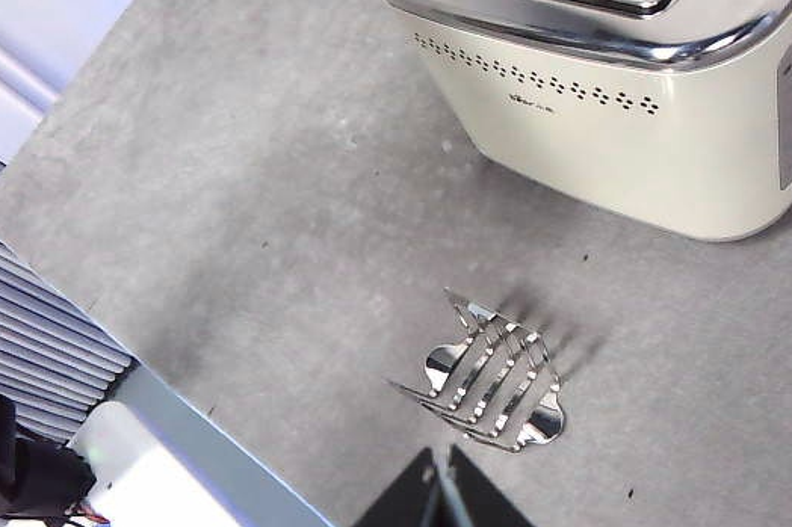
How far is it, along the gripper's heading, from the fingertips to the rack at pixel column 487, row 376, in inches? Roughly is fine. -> 13 inches
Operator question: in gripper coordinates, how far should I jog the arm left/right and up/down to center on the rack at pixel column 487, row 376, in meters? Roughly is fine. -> right: 0.03 meters / down: 0.13 meters
